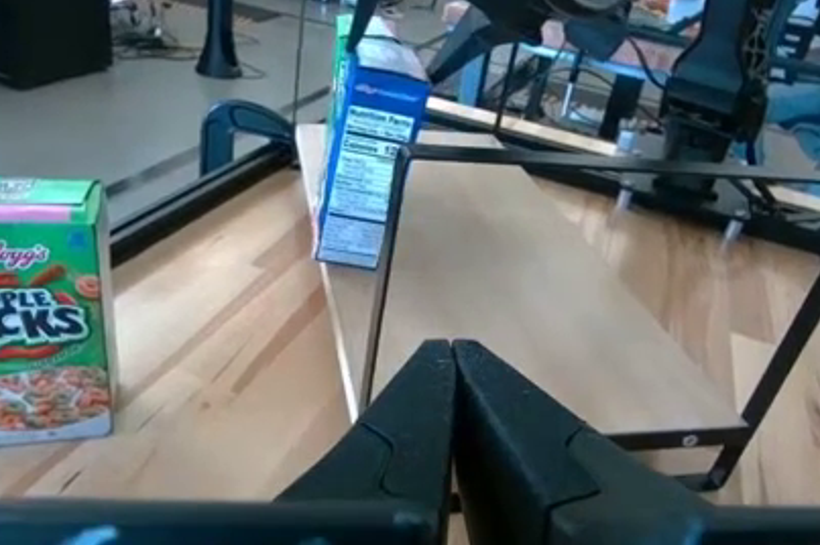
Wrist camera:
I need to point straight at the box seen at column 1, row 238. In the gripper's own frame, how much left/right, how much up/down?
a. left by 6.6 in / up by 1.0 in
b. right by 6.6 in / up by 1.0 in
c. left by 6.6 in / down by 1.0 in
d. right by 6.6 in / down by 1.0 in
c

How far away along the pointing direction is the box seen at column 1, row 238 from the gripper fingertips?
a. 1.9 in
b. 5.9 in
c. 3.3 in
b

